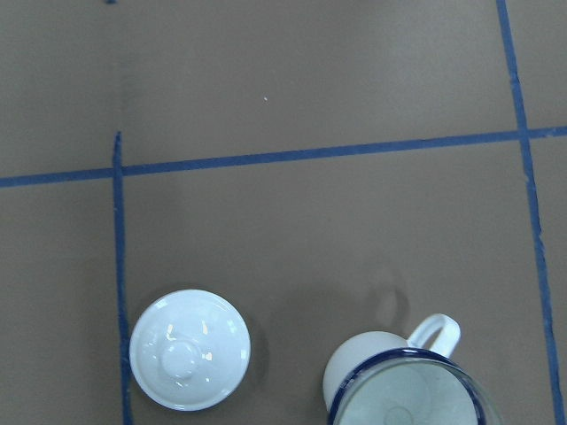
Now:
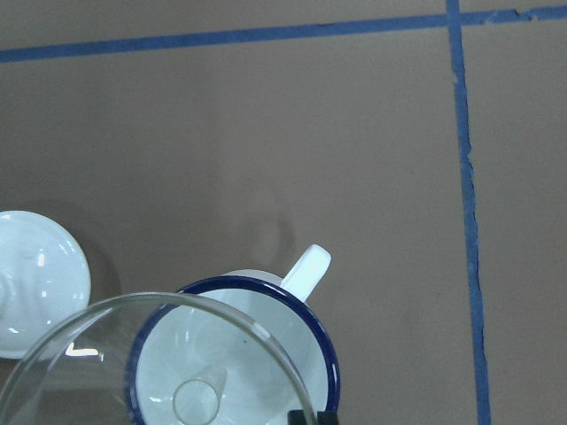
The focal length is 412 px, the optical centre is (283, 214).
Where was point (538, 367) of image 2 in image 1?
out of view
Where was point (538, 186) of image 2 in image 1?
out of view
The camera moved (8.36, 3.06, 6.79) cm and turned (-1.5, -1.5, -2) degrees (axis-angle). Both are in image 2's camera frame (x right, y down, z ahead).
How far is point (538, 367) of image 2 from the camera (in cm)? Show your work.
Match in image 1: out of view, so can't triangulate
Depth ≈ 30.0 cm
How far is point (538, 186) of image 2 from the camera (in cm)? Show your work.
Match in image 1: out of view, so can't triangulate
Depth ≈ 30.3 cm
